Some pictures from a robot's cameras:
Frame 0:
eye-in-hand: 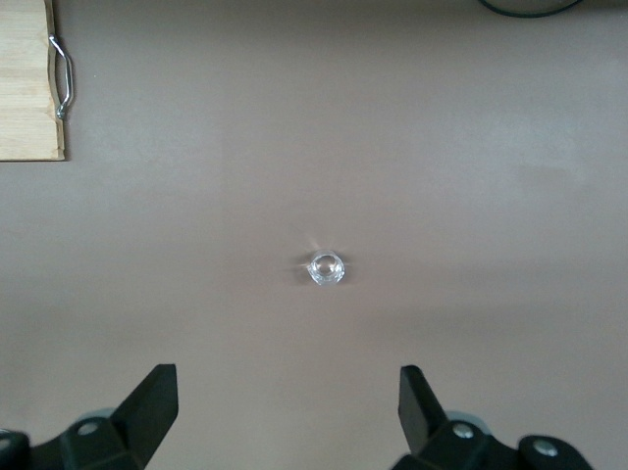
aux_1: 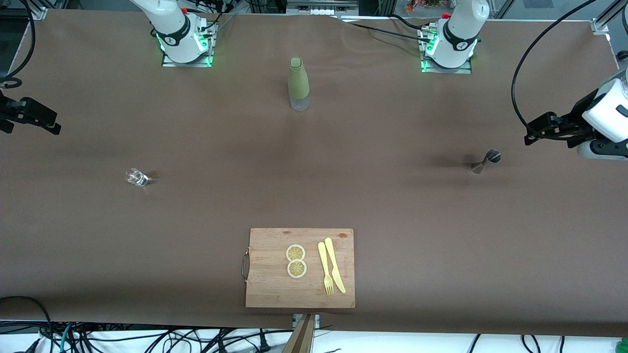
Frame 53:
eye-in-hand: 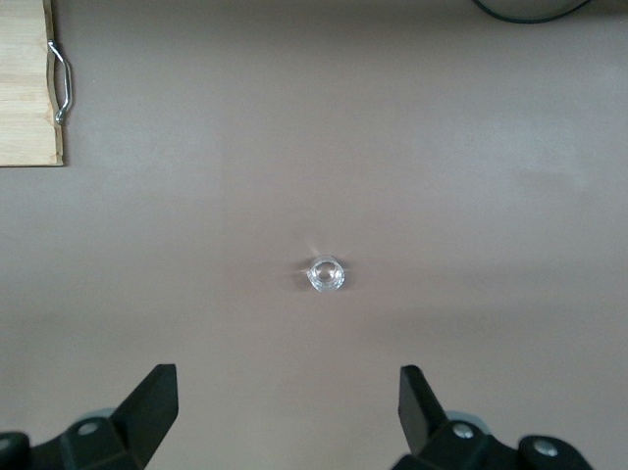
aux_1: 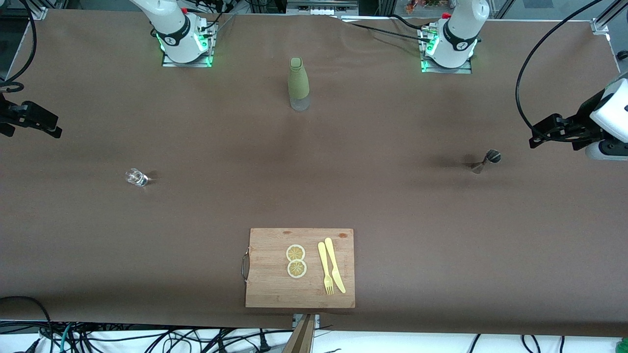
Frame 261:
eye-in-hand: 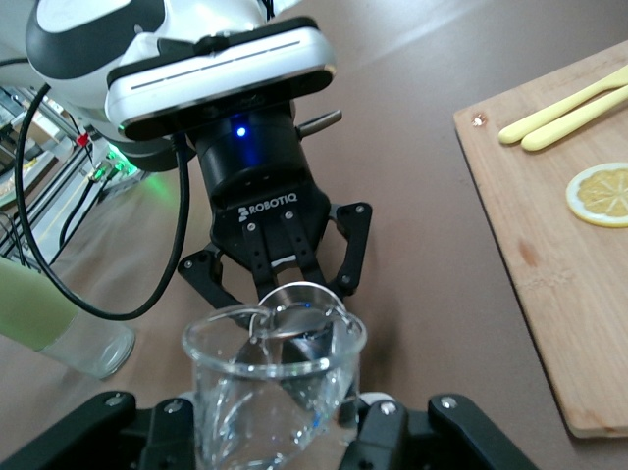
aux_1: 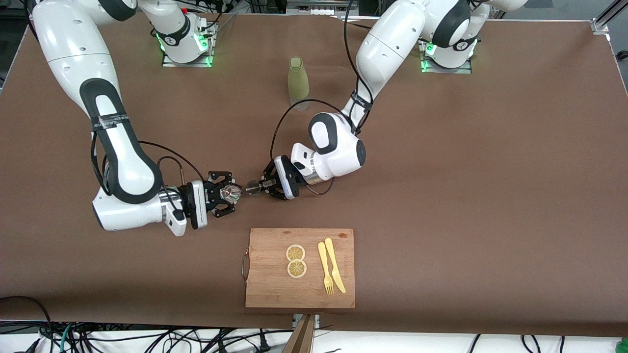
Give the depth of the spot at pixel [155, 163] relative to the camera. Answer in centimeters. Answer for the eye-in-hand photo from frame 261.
36.7 centimeters
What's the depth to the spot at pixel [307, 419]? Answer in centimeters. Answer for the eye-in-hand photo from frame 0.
63.9 centimeters
